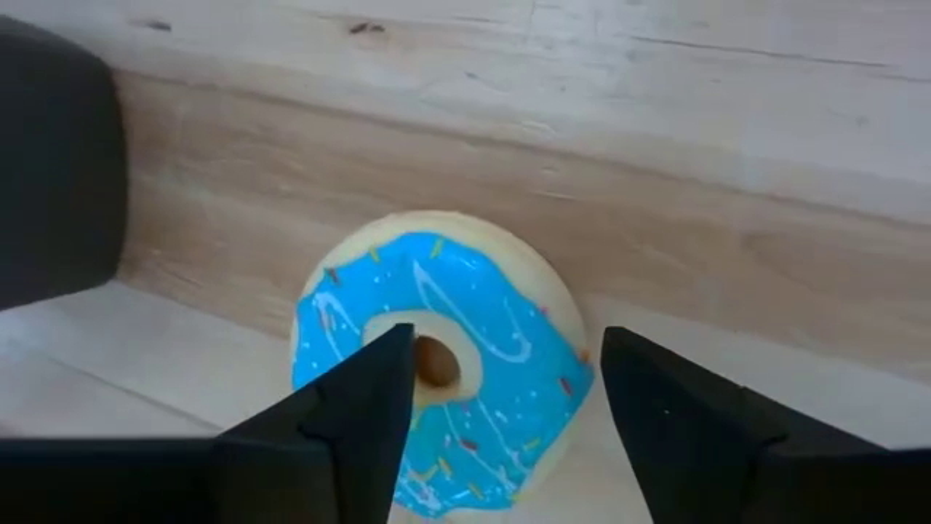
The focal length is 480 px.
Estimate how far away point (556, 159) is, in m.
0.129
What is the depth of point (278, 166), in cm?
15.5
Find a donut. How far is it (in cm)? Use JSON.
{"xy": [435, 363], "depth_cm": 12.2}
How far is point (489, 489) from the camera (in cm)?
12.0
